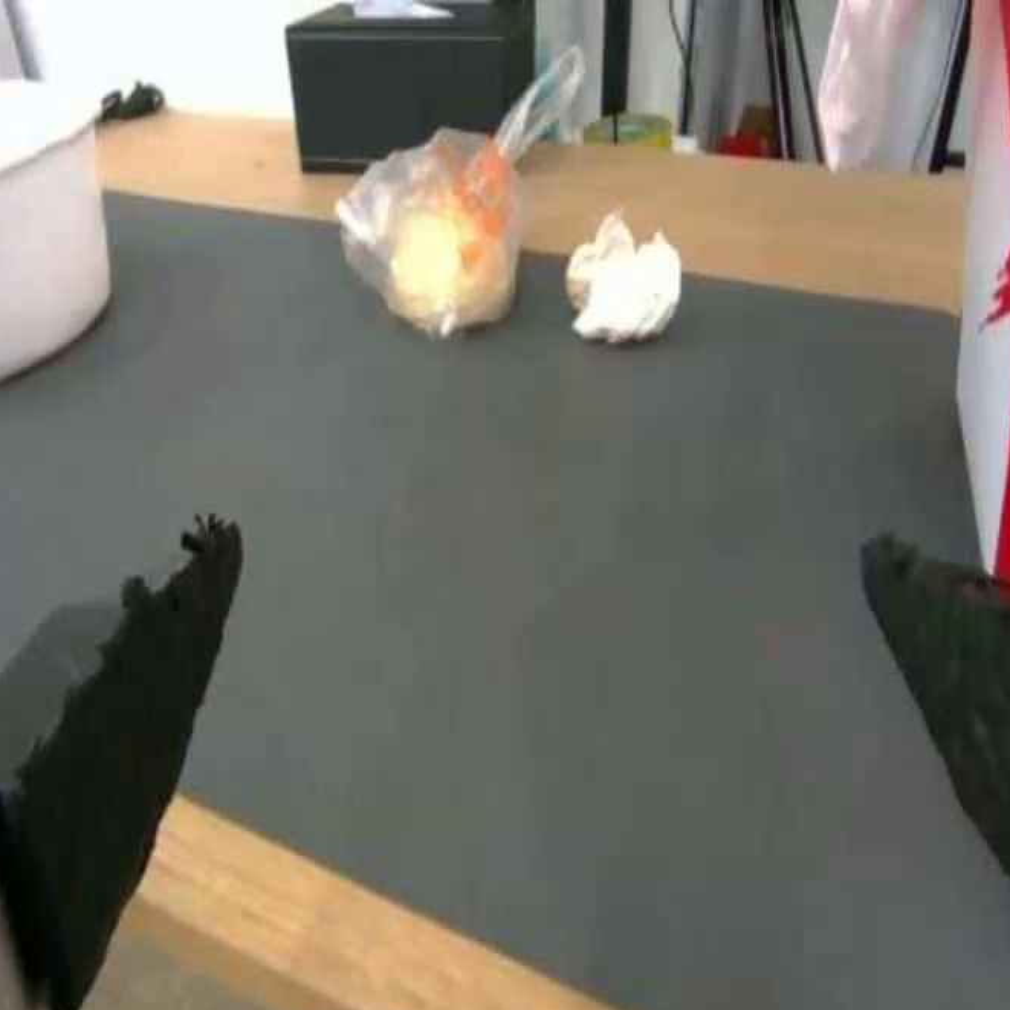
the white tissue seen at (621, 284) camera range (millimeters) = 427
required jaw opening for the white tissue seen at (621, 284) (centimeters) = 6.6
